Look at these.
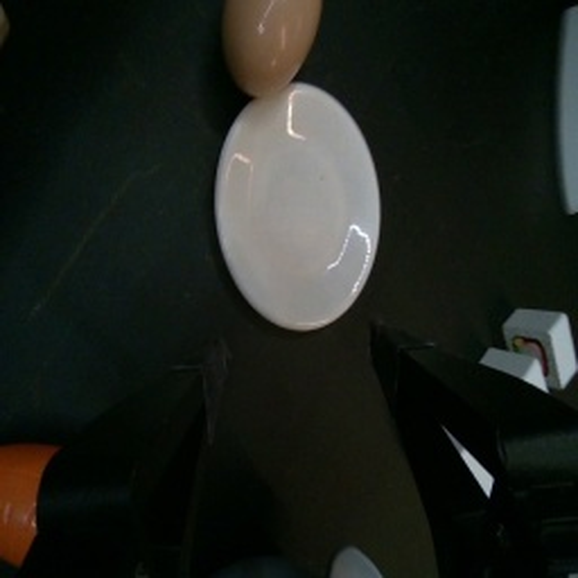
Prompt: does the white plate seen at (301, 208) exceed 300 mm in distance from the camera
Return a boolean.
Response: false

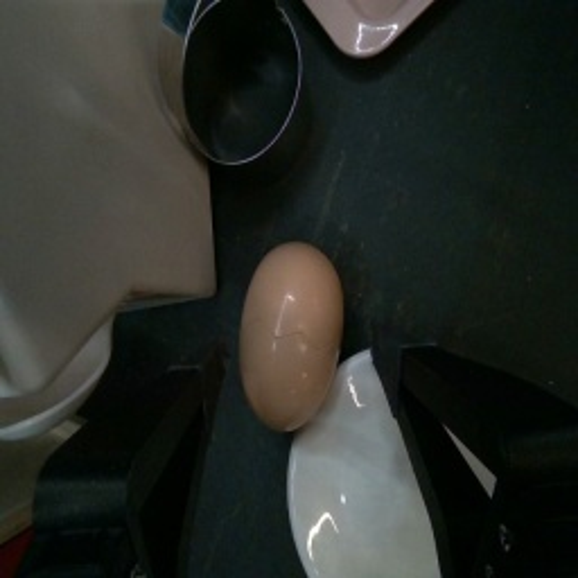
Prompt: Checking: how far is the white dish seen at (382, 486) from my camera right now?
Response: 164 mm, roughly.

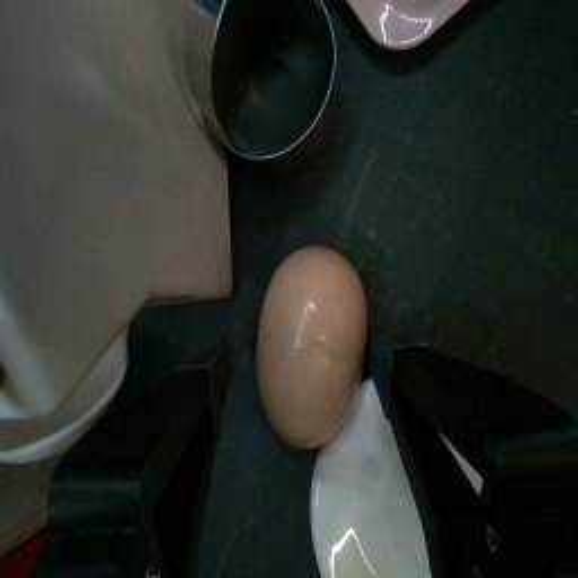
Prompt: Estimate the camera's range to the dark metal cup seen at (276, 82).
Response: 193 mm, roughly.

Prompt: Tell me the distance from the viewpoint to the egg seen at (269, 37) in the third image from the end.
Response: 165 mm.

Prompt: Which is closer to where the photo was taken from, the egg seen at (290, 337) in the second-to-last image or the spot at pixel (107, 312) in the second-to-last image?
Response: The spot at pixel (107, 312) in the second-to-last image, it seems.

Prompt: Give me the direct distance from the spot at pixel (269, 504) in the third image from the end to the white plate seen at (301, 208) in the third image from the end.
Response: It comes to 131 mm.

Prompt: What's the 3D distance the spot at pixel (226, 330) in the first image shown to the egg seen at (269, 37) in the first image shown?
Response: 112 mm

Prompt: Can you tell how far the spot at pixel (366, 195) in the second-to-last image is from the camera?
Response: Estimated at 189 mm.

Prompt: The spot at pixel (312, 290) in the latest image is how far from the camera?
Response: Depth: 142 mm.

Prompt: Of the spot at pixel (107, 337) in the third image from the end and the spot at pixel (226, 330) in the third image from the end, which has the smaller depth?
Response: The nearer one is the spot at pixel (107, 337) in the third image from the end.

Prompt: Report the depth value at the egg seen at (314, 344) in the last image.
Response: Around 139 mm.

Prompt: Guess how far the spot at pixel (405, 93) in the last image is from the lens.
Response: That's 177 mm.

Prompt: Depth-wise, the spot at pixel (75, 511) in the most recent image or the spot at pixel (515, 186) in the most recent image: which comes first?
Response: The spot at pixel (75, 511) in the most recent image is in front.

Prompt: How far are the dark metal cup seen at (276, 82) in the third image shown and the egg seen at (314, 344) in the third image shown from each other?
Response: About 116 mm.

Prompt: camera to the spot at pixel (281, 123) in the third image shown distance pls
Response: Depth: 192 mm.

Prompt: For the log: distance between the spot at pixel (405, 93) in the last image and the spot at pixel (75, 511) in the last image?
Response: 183 mm or so.

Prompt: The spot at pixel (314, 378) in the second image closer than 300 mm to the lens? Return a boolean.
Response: true

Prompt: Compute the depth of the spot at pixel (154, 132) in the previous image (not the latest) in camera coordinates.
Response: Its depth is about 147 mm.

